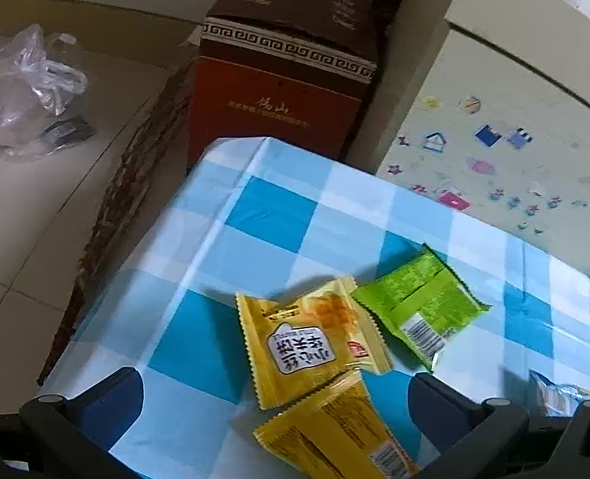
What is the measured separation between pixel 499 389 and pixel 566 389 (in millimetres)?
70

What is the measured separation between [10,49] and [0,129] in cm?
14.2

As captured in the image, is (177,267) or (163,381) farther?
(177,267)

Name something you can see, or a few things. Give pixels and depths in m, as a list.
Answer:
- plastic bag [23, 95]: 0.538 m
- green packet [420, 308]: 0.275 m
- red-brown carton [284, 62]: 0.490 m

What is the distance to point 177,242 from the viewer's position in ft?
0.916

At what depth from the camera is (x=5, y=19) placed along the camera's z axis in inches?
31.61

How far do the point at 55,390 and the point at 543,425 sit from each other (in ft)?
0.766

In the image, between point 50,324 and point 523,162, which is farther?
point 50,324

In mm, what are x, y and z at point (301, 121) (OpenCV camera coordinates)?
(9, -151, 549)

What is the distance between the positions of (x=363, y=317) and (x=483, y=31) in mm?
205

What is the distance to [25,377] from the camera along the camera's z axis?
440mm

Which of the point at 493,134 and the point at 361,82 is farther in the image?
the point at 361,82

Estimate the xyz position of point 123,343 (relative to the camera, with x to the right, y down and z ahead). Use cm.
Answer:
(-9.6, 5.8, 22.8)

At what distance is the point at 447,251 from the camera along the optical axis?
333 mm

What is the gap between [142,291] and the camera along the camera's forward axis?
25.1cm

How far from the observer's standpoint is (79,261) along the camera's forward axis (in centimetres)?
54.2

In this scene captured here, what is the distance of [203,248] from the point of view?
28.1 cm

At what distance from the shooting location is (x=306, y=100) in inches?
20.69
